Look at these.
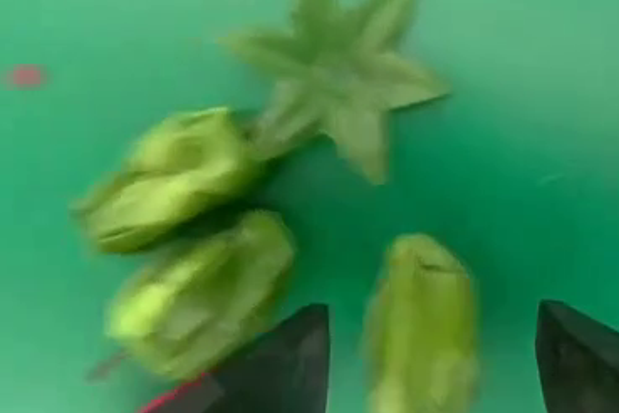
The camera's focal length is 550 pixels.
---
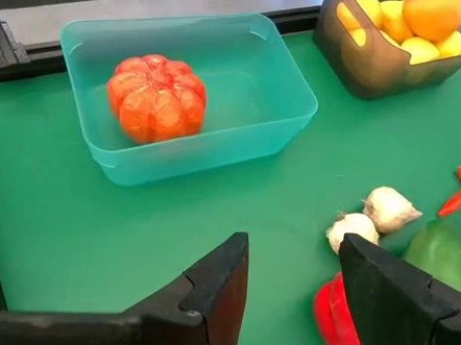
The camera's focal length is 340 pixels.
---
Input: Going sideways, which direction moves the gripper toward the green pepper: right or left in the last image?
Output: right
